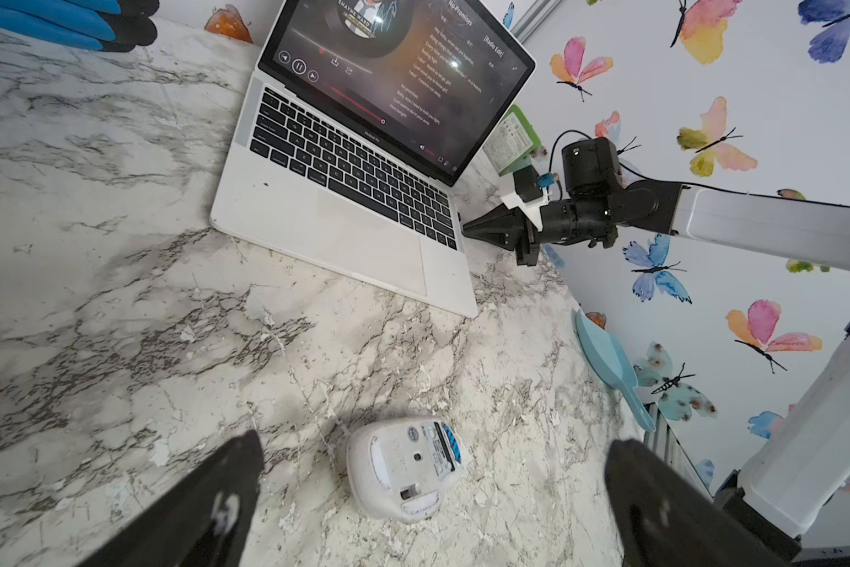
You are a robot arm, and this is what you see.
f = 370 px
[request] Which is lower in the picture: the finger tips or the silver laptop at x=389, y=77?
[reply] The finger tips.
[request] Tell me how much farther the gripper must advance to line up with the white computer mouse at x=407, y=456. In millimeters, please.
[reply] 116 mm.
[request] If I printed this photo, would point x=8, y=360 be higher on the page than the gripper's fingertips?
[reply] Yes.
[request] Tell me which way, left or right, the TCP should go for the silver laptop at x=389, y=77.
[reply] Left.
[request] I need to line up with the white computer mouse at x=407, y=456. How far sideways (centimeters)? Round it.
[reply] Left: 2 cm.
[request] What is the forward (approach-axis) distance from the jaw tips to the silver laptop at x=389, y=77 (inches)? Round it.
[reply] 17 in.
